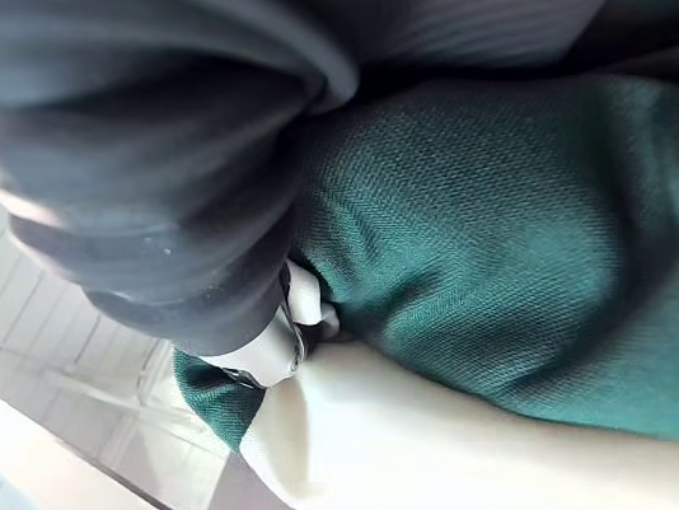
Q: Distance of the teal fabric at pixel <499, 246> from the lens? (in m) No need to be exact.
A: ~0.07 m
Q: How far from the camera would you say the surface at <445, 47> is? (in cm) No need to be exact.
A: ~8 cm
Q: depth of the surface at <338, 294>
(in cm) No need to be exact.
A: ~9 cm
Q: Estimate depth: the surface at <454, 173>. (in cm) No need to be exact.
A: ~7 cm
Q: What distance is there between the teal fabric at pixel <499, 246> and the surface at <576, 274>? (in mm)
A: ~17 mm
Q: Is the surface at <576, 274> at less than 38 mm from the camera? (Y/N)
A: N
